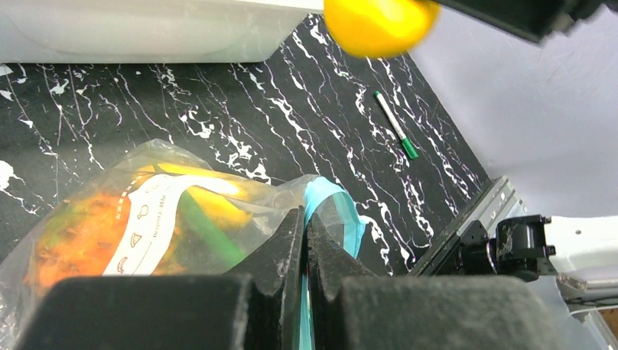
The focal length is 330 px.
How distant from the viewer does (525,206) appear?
0.746 meters

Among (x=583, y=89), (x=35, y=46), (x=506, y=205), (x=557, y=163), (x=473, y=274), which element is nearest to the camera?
(x=35, y=46)

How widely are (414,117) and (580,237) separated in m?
0.335

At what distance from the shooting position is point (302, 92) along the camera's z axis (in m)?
0.518

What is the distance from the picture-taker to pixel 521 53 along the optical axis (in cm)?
63.4

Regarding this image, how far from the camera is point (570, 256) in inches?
16.80

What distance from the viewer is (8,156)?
0.968ft

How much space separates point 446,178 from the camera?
63.8 cm

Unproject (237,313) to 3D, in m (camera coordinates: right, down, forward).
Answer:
(-0.008, 0.015, 0.035)

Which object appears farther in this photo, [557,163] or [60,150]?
[557,163]

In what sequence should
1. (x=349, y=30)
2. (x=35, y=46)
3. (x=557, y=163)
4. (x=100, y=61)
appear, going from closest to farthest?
(x=349, y=30), (x=35, y=46), (x=100, y=61), (x=557, y=163)

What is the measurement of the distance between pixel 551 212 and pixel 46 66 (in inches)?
35.76

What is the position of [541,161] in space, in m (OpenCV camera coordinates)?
(0.488, -0.028, 0.687)

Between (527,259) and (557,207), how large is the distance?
339 mm

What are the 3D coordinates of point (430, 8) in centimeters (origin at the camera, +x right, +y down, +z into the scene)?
(7.2, -9.9, 19.5)

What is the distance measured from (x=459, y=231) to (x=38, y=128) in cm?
61.7

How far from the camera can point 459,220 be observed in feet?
2.005

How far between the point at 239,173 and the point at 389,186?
10.16 inches

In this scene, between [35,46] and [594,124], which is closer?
[35,46]

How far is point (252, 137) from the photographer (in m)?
0.440

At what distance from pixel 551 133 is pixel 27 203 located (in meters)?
0.826

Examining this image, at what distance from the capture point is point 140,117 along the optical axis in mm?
371

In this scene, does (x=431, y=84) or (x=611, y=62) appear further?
(x=431, y=84)
